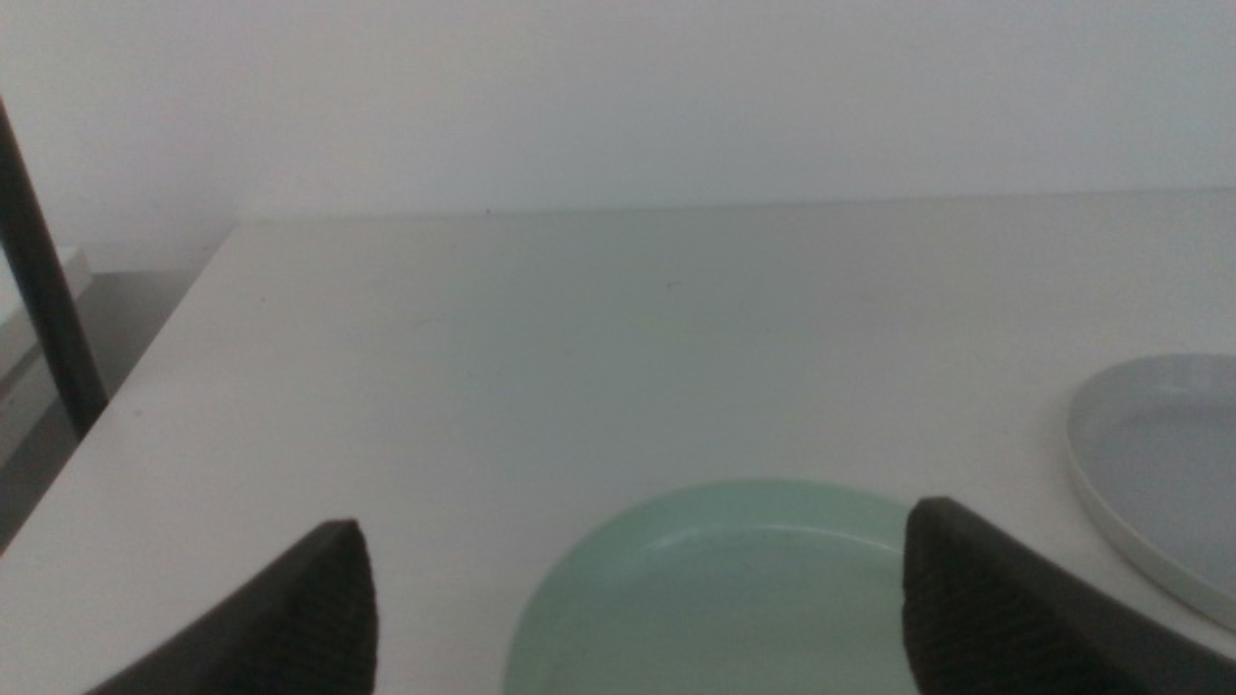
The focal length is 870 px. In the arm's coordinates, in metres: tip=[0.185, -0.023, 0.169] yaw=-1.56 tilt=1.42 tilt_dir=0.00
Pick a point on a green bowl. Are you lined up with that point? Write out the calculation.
Green bowl: at (734, 591)
Spot straight below the gripper: below the image
Gap right in the image ≈ 0.044 m
Gap up in the image ≈ 0.141 m
Image right, in the arm's axes = (cos(yaw), sin(yaw)) = (cos(-1.56), sin(-1.56)) = (0.011, -1.000)
Image up, in the arm's axes = (-sin(yaw), cos(yaw)) = (1.000, 0.011)
Move = gap right × image right + gap up × image up = 0.044 × (0.011, -1.000) + 0.141 × (1.000, 0.011) = (0.141, -0.042) m
Target = tip + move = (0.185, -0.023) + (0.141, -0.042) = (0.326, -0.065) m
Length of the move = √(0.141² + (-0.042)²) = 0.147 m
Lined up (within 0.02 m)? 0.147 ≥ 0.02, so no
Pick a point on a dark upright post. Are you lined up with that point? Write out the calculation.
Dark upright post: at (47, 290)
Spot straight below the gripper: below the image
Gap right in the image ≈ -0.267 m
Gap up in the image ≈ 0.288 m
Image right, in the arm's axes = (cos(yaw), sin(yaw)) = (cos(-1.56), sin(-1.56)) = (0.011, -1.000)
Image up, in the arm's axes = (-sin(yaw), cos(yaw)) = (1.000, 0.011)
Move = gap right × image right + gap up × image up = -0.267 × (0.011, -1.000) + 0.288 × (1.000, 0.011) = (0.285, 0.270) m
Target = tip + move = (0.185, -0.023) + (0.285, 0.270) = (0.470, 0.247) m
Length of the move = √(0.285² + 0.270²) = 0.393 m
Lined up (within 0.02 m)? 0.393 ≥ 0.02, so no
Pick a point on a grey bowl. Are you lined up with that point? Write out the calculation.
Grey bowl: at (1165, 473)
Spot straight below the gripper: below the image
Gap right in the image ≈ 0.230 m
Gap up in the image ≈ 0.203 m
Image right, in the arm's axes = (cos(yaw), sin(yaw)) = (cos(-1.56), sin(-1.56)) = (0.011, -1.000)
Image up, in the arm's axes = (-sin(yaw), cos(yaw)) = (1.000, 0.011)
Move = gap right × image right + gap up × image up = 0.230 × (0.011, -1.000) + 0.203 × (1.000, 0.011) = (0.206, -0.228) m
Target = tip + move = (0.185, -0.023) + (0.206, -0.228) = (0.391, -0.251) m
Length of the move = √(0.206² + (-0.228)²) = 0.307 m
Lined up (within 0.02 m)? 0.307 ≥ 0.02, so no
